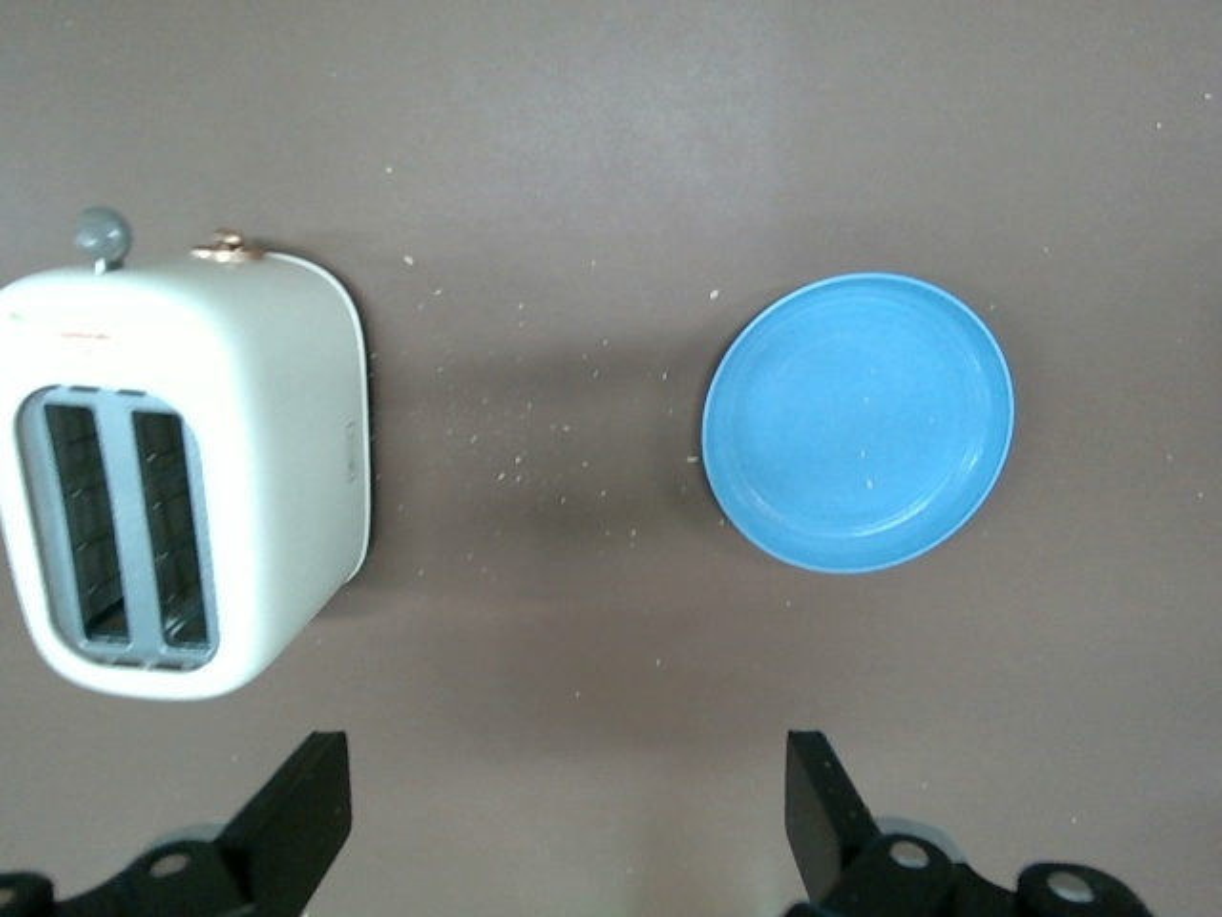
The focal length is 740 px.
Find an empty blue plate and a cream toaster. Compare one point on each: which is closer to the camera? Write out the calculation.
Empty blue plate: at (860, 421), depth ≈ 49.1 cm
Cream toaster: at (182, 488), depth ≈ 38.0 cm
Compare the depths: 38.0 < 49.1
Answer: cream toaster
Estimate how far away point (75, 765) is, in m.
0.606
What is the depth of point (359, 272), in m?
0.474
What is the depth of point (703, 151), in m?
0.447
